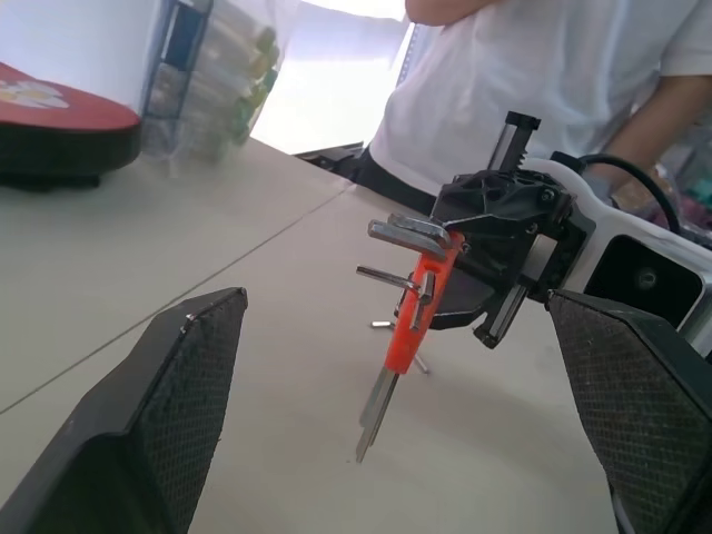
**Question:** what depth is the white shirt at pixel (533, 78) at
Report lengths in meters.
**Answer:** ~0.667 m

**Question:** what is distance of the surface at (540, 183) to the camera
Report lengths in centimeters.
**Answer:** ~18.1 cm

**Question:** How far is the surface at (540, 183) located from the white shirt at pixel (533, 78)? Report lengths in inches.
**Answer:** ~23.0 in

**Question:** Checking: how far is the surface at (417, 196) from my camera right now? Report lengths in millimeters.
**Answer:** ~790 mm

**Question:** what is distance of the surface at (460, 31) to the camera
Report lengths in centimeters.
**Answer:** ~69.7 cm

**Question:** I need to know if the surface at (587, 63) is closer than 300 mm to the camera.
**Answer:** No

